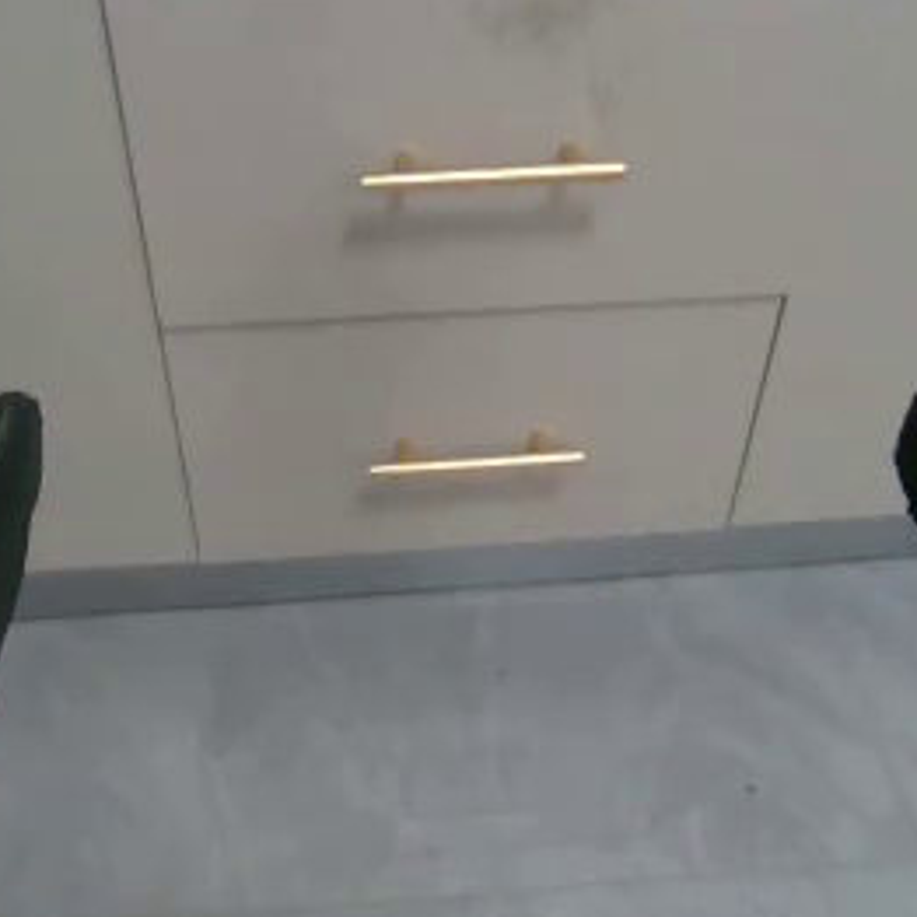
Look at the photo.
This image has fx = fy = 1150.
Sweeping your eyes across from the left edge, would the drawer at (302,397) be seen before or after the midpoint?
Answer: before
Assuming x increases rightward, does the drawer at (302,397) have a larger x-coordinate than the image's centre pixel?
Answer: no
